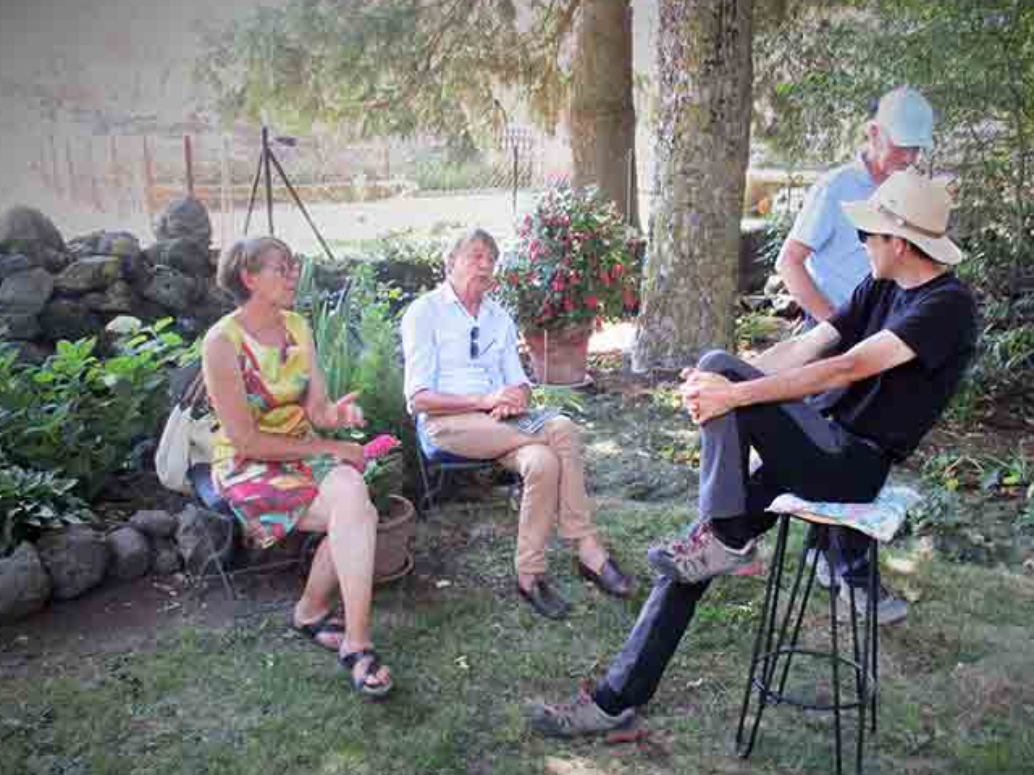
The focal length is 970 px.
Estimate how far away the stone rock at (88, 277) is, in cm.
511.3
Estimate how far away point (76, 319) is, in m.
5.00
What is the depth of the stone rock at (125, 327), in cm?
474.2
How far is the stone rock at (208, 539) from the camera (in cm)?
360.7
